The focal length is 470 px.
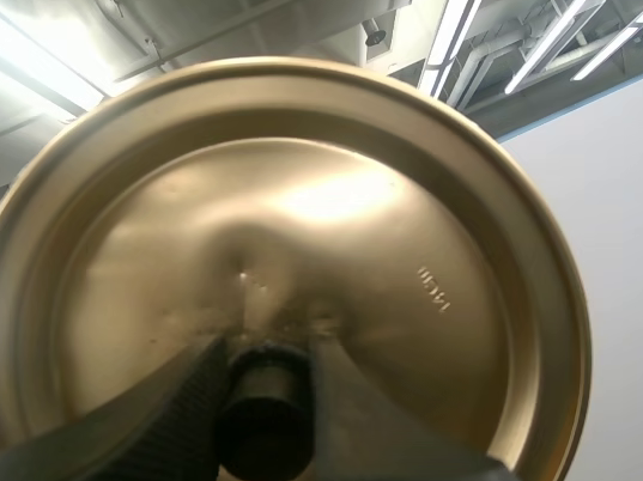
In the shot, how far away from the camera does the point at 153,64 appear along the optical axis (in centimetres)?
213.6

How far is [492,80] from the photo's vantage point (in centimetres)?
495.4

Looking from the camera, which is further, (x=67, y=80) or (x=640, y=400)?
(x=67, y=80)

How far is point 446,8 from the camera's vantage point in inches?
97.80

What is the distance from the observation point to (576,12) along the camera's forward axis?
3.664 metres

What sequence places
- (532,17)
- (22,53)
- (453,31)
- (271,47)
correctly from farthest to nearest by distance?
(532,17), (453,31), (271,47), (22,53)

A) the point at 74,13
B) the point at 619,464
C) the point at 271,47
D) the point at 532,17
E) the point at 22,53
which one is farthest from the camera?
the point at 532,17

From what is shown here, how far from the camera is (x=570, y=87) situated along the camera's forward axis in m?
4.877

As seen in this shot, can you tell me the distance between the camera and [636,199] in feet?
1.613

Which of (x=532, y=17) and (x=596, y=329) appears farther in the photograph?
(x=532, y=17)

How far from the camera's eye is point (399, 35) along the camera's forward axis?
3.829 meters

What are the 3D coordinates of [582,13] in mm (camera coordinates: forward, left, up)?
(3954, -2226, 1938)

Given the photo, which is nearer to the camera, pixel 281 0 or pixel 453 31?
pixel 281 0

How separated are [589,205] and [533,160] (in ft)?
0.249

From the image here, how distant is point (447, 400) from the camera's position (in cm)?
13.9

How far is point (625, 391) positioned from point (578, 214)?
7.54 inches

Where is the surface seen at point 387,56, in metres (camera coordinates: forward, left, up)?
(4.166, -0.586, 1.638)

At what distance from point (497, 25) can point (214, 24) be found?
325.7 centimetres

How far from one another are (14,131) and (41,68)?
2.392 feet

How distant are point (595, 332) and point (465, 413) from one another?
42.7cm

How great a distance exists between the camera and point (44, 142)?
2.412 meters

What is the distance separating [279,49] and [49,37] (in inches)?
44.35

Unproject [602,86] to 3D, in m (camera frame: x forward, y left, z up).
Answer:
(4.846, -2.948, 1.614)
